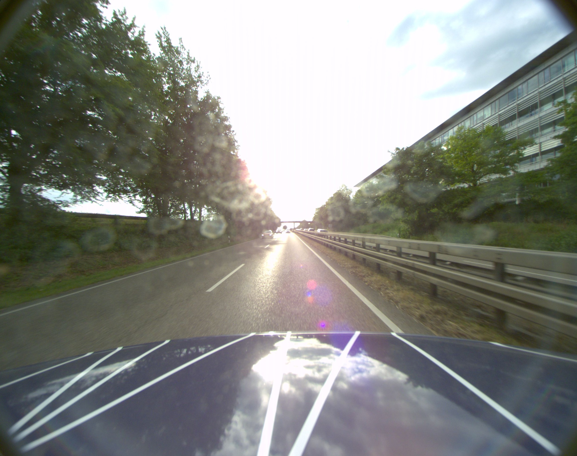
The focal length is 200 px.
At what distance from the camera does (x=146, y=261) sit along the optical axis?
13.2 meters

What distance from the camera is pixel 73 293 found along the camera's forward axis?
19.0ft

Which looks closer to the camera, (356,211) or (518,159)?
(518,159)

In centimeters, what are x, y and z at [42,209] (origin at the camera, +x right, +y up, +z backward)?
(-1148, 95, -942)

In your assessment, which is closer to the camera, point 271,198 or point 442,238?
point 442,238

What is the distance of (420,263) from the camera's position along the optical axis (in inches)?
366

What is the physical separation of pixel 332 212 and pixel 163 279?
60114mm

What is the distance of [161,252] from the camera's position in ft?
51.9

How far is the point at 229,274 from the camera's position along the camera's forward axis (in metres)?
7.62

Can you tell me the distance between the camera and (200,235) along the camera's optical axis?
23500 mm

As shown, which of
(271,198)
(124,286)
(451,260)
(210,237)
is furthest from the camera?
(271,198)

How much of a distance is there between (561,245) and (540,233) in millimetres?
3128

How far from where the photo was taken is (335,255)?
1105 cm

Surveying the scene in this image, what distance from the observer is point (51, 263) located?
885cm

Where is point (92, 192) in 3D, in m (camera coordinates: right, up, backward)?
(-11.33, 2.15, -11.66)

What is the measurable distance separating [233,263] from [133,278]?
395 centimetres

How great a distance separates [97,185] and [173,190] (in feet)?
19.7

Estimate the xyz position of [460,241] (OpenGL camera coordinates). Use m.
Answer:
(15.44, -1.06, -18.35)

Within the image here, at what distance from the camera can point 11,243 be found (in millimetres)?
7905

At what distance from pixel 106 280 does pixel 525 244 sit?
23.3 meters

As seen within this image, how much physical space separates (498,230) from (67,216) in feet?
95.8

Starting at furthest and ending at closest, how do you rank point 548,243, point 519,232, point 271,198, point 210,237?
point 271,198 → point 210,237 → point 519,232 → point 548,243

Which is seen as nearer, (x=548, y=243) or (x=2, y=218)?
(x=2, y=218)
